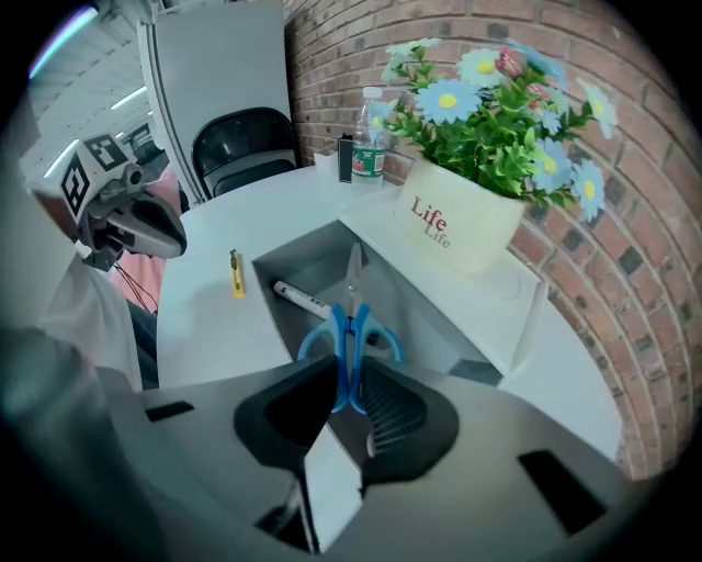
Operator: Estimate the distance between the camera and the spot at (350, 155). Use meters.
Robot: Approx. 0.37 m
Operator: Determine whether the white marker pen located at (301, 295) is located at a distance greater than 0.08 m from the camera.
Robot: Yes
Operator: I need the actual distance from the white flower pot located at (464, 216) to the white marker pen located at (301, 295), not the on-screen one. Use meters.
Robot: Approx. 0.19 m
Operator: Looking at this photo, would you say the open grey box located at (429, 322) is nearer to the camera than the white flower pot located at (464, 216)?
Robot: No
